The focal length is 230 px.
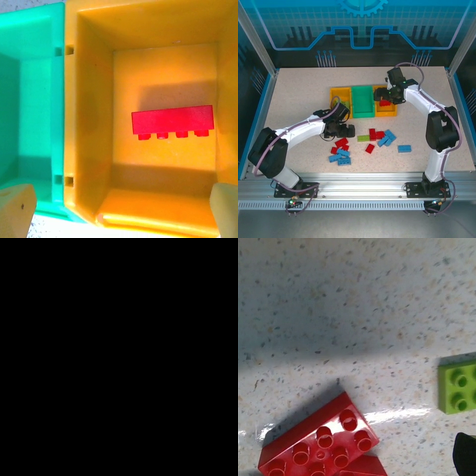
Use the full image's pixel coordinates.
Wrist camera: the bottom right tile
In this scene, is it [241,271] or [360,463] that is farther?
[360,463]

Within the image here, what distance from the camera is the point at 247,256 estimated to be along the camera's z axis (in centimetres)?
11.7

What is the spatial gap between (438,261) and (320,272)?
71 millimetres

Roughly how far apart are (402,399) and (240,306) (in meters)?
0.11

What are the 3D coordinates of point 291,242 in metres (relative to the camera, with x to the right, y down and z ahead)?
(-0.035, -0.060, 0.121)

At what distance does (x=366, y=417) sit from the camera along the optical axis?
0.500ft

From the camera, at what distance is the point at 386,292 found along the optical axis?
0.14 metres

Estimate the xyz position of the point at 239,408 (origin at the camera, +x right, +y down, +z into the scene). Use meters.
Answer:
(-0.069, 0.030, 0.131)

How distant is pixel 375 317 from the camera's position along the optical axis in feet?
0.46

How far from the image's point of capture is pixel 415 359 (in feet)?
0.50

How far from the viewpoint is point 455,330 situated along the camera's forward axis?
155 mm

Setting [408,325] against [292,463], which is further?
[408,325]

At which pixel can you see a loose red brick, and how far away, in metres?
(318, 454), 0.129 metres

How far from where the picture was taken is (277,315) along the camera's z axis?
4.98 inches

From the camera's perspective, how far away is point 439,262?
14.3 cm

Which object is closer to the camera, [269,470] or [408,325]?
[269,470]

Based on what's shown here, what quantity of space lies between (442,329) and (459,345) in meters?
0.02

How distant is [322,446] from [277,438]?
0.04 metres
